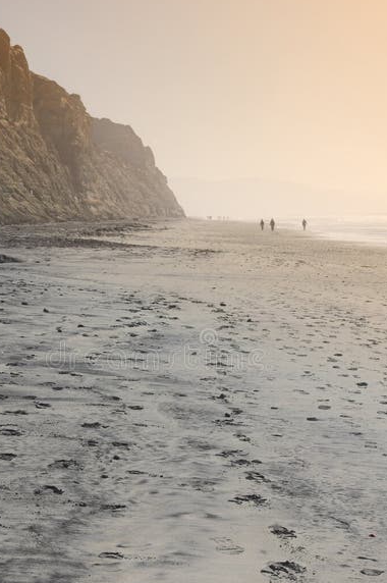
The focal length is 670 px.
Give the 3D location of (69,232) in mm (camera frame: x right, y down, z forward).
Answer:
(-9367, -4394, 50755)

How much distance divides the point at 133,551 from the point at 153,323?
962 centimetres

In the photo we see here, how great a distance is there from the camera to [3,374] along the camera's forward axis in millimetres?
8791

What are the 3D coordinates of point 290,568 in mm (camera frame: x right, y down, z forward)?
(634, 1794, 4246)

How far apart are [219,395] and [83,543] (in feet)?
14.4

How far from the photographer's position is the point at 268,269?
3087cm

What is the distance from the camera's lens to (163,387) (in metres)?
8.87

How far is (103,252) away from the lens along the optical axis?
1335 inches

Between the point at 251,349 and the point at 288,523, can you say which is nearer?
the point at 288,523

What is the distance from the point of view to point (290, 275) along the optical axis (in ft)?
91.6

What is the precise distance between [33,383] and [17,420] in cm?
154

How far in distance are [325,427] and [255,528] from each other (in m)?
2.90

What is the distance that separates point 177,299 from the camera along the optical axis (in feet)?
60.2

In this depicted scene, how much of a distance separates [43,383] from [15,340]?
8.82 feet

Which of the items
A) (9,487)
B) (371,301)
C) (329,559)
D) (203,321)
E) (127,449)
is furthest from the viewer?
(371,301)

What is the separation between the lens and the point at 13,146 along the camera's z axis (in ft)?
257

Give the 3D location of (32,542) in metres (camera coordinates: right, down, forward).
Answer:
(-1.09, 1.69, 4.34)

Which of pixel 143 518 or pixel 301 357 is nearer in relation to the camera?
pixel 143 518

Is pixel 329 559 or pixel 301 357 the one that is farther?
pixel 301 357

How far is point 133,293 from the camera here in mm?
18989

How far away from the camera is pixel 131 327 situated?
1323cm

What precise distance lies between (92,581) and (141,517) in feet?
3.35

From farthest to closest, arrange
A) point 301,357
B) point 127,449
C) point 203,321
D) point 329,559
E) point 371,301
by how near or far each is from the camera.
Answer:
point 371,301
point 203,321
point 301,357
point 127,449
point 329,559
